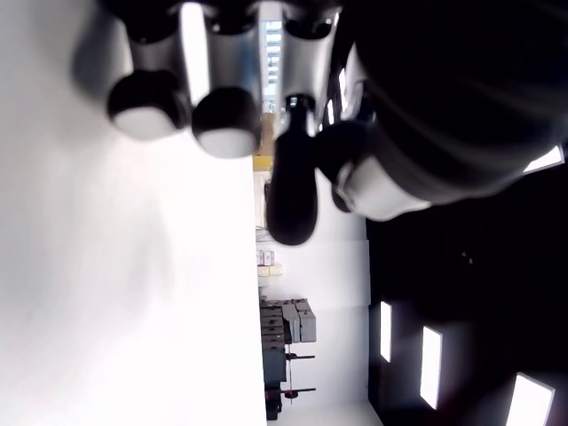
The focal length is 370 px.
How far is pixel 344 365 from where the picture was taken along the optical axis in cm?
351.7

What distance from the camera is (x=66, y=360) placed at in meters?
0.066

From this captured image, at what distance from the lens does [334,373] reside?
350.4cm

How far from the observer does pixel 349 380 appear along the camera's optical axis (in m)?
3.504

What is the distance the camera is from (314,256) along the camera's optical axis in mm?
3653

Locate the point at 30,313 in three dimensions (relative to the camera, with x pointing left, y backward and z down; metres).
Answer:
(0.049, -0.055, 0.019)

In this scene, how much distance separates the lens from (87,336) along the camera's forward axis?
7.8 centimetres

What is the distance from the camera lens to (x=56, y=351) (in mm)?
63

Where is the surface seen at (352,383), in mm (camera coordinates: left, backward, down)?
(-736, -3499, 1759)

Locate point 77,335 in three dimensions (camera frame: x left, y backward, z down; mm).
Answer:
(48, -73, 29)

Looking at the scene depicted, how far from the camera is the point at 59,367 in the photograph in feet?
0.205

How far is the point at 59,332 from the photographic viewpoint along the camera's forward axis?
66mm
